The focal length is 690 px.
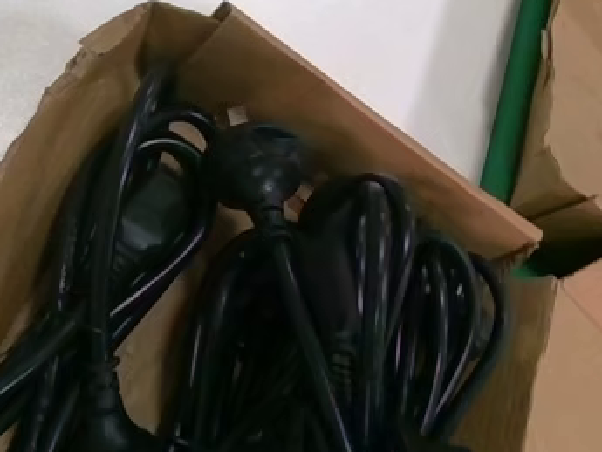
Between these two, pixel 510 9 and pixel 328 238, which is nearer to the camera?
pixel 328 238

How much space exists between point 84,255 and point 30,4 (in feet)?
0.362

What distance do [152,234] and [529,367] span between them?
6.42 inches

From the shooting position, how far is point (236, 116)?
27.0 cm

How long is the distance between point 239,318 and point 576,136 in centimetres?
26.4

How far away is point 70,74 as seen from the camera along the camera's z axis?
207mm

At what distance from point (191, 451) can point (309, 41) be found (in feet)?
0.657

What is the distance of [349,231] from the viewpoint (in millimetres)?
236

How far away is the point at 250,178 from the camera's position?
0.742 feet

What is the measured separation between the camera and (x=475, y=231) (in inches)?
11.83

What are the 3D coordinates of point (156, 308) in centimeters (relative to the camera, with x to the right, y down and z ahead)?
(-5.4, 3.0, 25.8)

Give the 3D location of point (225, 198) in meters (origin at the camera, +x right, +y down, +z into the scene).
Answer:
(-0.026, -0.010, 0.234)

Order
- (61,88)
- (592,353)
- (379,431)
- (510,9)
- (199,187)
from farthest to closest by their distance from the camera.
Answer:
(510,9) → (592,353) → (199,187) → (61,88) → (379,431)

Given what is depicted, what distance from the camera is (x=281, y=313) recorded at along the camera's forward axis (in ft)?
0.797

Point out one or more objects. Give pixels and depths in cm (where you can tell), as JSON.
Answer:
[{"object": "full box", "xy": [58, 187], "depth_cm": 22.8}, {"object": "cords", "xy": [267, 344]}]

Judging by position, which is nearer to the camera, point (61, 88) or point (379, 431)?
point (379, 431)

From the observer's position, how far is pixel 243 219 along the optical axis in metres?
0.281

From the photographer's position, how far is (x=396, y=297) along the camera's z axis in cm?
23.5
